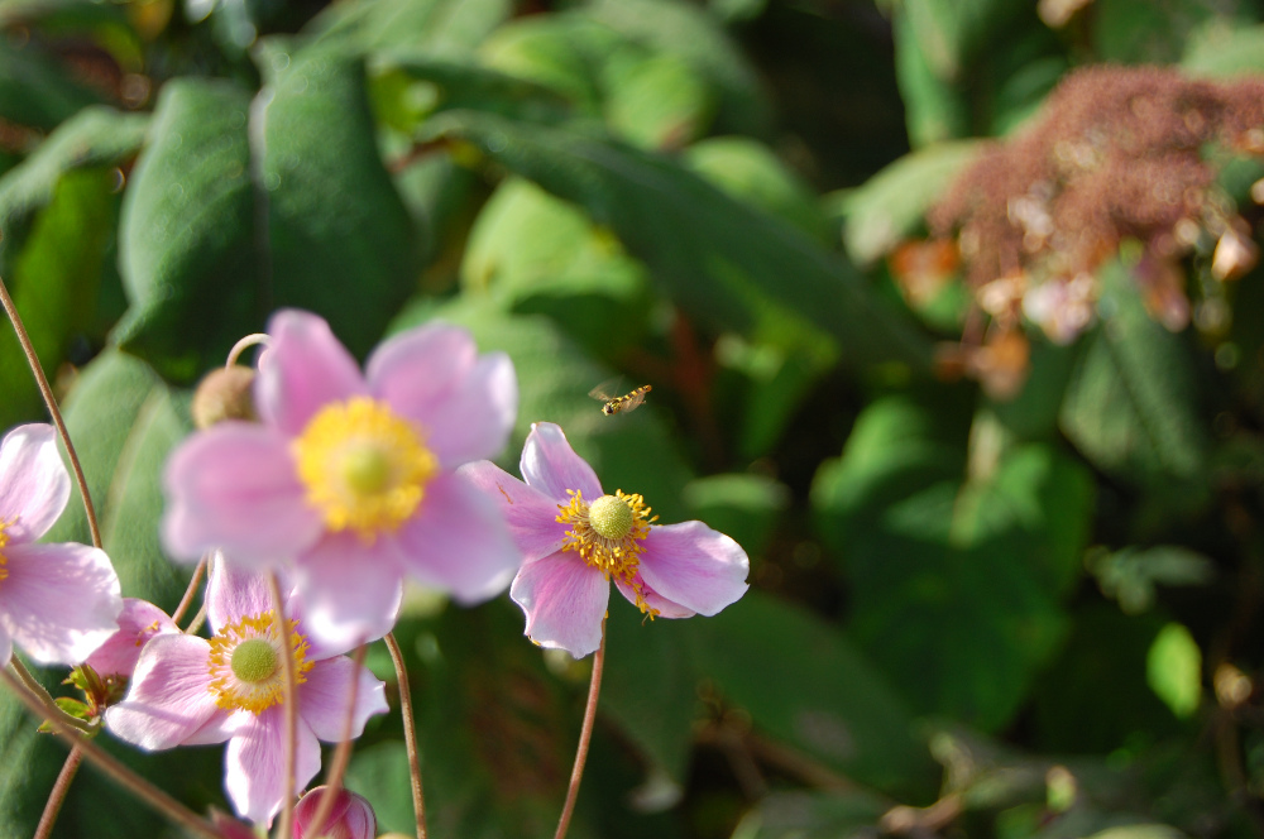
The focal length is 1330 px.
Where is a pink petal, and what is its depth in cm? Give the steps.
Location: (238, 497)
Edges: (167, 465), (320, 532)
Span in pixels = √((320 − 167)² + (532 − 465)²) = 167 px
True span ≈ 2.5 cm
Distance = focal length × true span ÷ span in pixels = 1330 × 2.5 ÷ 167 = 19.9 cm
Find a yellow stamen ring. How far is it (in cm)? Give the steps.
Location: (363, 466)
Edges: (315, 416), (411, 516)
Span in pixels = √((411 − 315)² + (516 − 416)²) = 139 px
True span ≈ 2.2 cm
Distance = focal length × true span ÷ span in pixels = 1330 × 2.2 ÷ 139 = 21.1 cm
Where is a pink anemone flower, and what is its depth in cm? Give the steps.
Location: (355, 473)
Edges: (166, 516), (507, 437)
Span in pixels = √((507 − 166)² + (516 − 437)²) = 350 px
True span ≈ 5.4 cm
Distance = focal length × true span ÷ span in pixels = 1330 × 5.4 ÷ 350 = 20.5 cm
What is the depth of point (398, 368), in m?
0.211
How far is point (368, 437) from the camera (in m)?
0.209
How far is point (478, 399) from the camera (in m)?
0.212
